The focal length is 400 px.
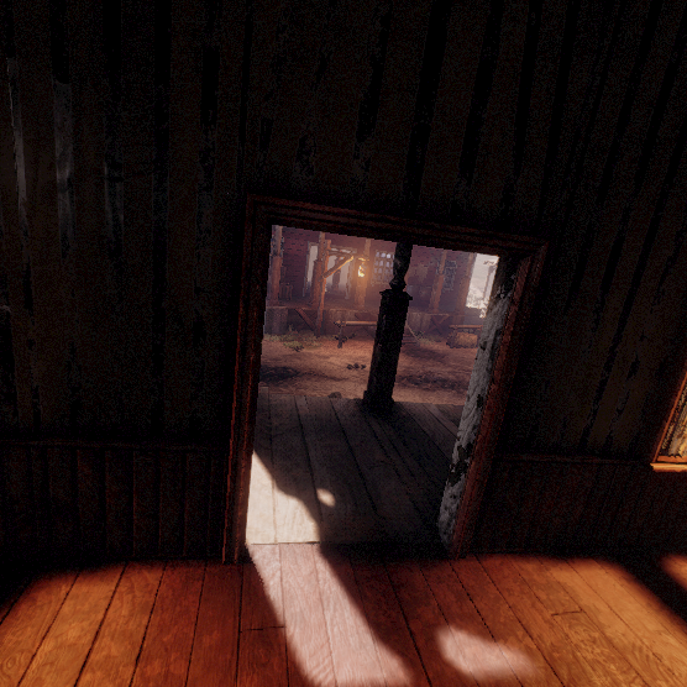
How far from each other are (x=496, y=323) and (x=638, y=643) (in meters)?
2.17

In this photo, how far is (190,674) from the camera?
1.87 m

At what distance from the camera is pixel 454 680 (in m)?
2.05

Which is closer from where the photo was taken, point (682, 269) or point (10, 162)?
point (10, 162)

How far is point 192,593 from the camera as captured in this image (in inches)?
90.6

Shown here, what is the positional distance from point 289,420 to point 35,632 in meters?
3.08

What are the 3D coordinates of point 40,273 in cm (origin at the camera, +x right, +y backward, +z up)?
(-158, -201, 36)

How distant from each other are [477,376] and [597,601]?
1754mm

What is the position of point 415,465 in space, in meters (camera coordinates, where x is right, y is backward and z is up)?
(0.77, -4.22, -1.31)

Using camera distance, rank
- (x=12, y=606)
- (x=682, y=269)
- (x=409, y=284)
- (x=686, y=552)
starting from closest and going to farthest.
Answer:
1. (x=12, y=606)
2. (x=682, y=269)
3. (x=686, y=552)
4. (x=409, y=284)

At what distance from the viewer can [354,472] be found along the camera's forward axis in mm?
3867

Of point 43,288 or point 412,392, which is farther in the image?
point 412,392

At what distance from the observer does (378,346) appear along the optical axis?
5.33 metres

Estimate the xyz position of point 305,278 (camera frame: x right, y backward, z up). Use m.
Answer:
(-1.63, -16.96, 2.73)

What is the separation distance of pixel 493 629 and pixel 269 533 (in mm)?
1582

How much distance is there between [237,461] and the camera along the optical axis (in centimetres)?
239

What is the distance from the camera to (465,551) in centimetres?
293

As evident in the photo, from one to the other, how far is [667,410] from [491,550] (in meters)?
1.66

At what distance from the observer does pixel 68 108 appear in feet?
6.16

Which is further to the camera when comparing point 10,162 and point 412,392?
point 412,392

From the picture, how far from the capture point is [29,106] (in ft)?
6.05

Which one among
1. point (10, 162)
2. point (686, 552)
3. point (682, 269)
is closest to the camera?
point (10, 162)

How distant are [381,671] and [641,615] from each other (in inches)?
75.9
